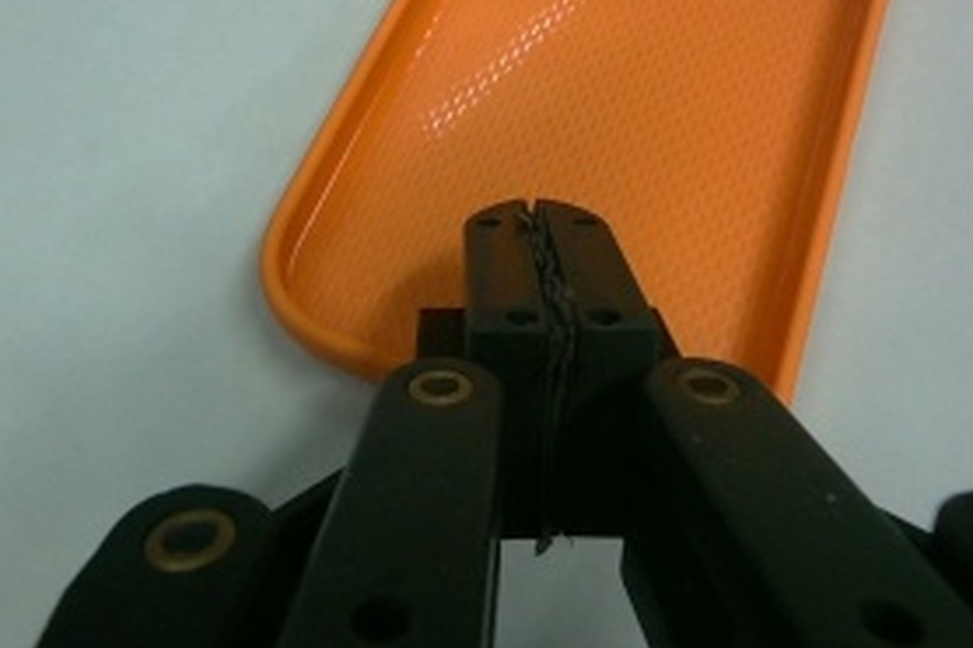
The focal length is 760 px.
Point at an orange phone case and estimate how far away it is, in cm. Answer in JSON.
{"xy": [624, 82], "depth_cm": 13.0}
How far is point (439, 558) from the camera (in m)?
0.045
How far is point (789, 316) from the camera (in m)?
0.109
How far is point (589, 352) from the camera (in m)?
0.067
